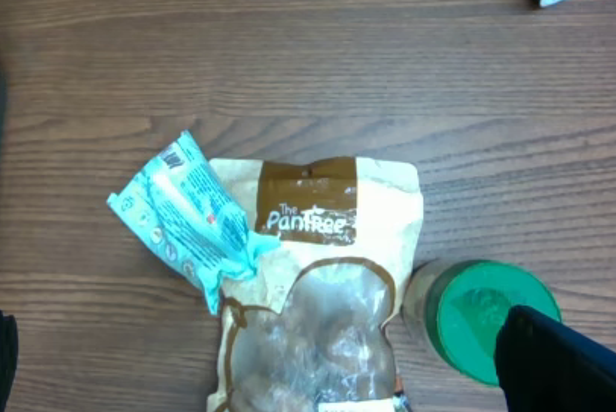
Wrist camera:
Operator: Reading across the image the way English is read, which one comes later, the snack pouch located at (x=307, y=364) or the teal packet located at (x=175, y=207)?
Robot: The snack pouch
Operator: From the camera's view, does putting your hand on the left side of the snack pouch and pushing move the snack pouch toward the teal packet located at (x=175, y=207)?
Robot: No
